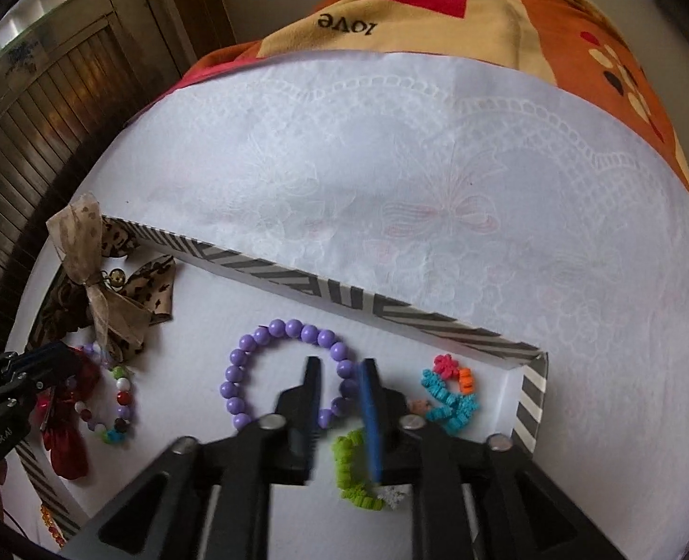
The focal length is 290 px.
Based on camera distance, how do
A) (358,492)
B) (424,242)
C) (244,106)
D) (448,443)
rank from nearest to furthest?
(448,443) → (358,492) → (424,242) → (244,106)

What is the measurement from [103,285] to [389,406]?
0.596 feet

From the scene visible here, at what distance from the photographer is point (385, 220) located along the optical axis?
0.16 metres

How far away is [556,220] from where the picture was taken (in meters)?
0.14

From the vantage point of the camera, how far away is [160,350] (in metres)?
0.15

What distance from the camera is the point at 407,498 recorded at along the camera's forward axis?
105 mm

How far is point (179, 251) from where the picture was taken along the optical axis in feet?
0.53

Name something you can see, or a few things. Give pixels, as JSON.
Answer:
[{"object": "white lace cloth", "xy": [396, 158]}]

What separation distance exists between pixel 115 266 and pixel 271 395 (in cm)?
17.5

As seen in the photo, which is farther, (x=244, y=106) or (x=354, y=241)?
(x=244, y=106)

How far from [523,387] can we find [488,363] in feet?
0.08

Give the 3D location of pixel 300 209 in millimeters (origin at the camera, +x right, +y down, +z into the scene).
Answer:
(-27, -43, 171)

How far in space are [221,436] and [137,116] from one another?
38.7cm

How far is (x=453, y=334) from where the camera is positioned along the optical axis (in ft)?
0.39

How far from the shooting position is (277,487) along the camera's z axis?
4.42 inches

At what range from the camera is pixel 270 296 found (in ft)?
0.52

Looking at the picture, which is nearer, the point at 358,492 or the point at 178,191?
the point at 358,492

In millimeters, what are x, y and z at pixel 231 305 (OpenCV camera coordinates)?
(-65, 14, 158)
